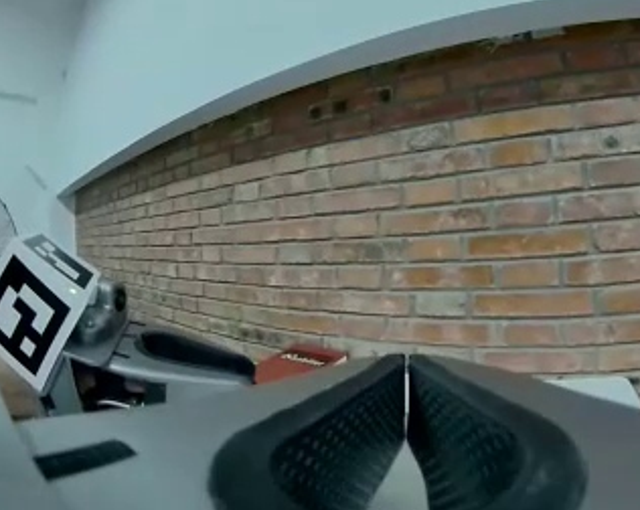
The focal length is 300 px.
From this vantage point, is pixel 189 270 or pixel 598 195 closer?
pixel 598 195

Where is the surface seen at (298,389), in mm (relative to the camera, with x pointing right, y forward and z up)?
(-7, 90, -39)

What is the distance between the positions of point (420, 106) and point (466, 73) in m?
0.115

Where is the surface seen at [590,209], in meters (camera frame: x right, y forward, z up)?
(0.446, 0.379, 0.060)

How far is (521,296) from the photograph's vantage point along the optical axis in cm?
47.6

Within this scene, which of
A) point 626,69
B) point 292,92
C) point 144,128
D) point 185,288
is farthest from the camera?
point 185,288

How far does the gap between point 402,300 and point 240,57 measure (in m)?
0.664

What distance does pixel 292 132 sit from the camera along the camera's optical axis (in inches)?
29.21

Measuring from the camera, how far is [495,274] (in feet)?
1.639

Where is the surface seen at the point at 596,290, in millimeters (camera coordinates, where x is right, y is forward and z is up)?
(460, 392, -85)

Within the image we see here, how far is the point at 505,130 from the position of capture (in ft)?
1.466

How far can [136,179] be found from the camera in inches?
51.89

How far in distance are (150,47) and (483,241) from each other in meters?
1.242

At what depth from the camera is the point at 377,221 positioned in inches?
24.83

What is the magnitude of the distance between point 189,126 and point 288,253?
52.0cm

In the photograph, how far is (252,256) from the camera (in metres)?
0.873

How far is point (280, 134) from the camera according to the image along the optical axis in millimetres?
768

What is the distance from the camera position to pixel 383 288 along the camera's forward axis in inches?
25.32

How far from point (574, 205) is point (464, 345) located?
1.108 feet

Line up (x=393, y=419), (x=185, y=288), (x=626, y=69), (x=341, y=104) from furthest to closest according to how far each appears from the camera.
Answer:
(x=185, y=288) > (x=341, y=104) > (x=626, y=69) > (x=393, y=419)

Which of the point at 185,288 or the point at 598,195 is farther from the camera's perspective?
the point at 185,288

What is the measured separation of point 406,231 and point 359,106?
0.978 ft

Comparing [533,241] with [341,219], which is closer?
[533,241]
